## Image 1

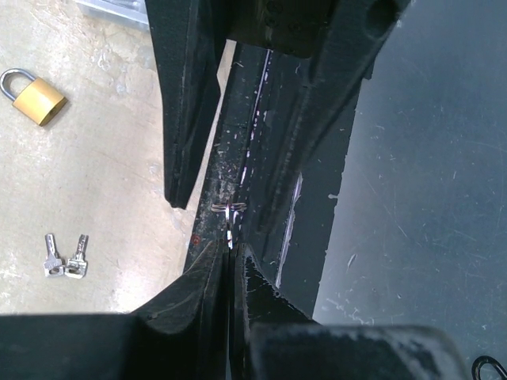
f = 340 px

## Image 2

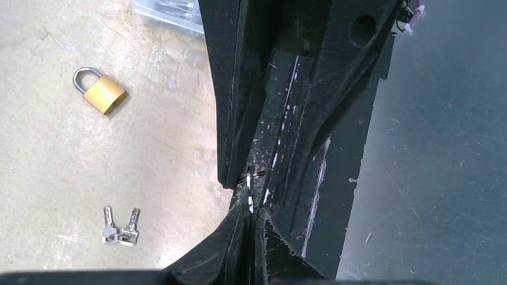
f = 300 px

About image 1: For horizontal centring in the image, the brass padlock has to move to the right.
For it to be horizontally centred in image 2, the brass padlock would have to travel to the right.
